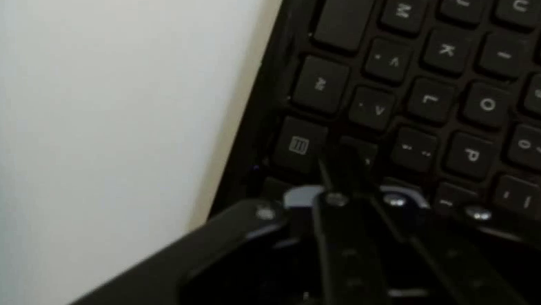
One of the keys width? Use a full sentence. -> A grasp on one of the keys requires a jaw opening of about 0.015 m.
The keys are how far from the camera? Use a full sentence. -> The camera sees the keys at a depth of 0.182 m.
